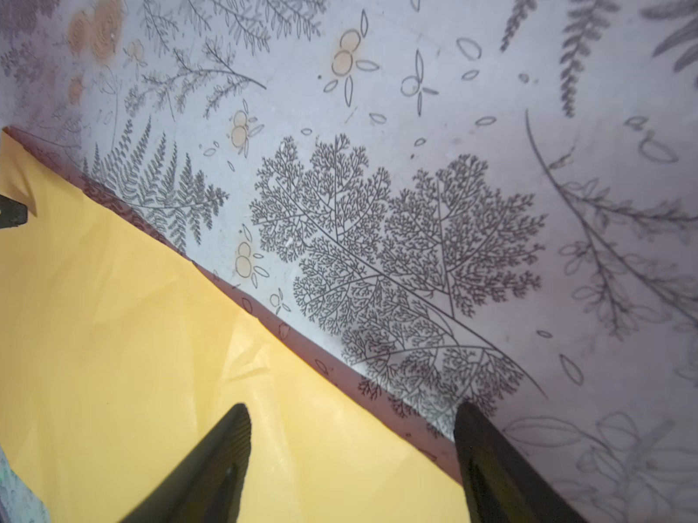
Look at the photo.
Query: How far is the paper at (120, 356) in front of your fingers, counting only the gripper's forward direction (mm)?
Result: 88mm
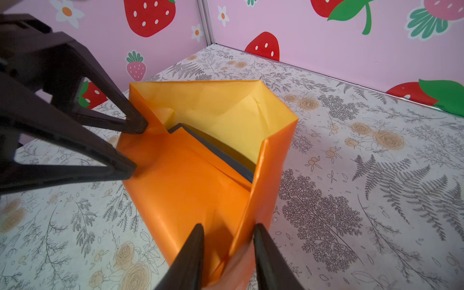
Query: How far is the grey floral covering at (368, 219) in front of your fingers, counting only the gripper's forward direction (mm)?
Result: 86mm
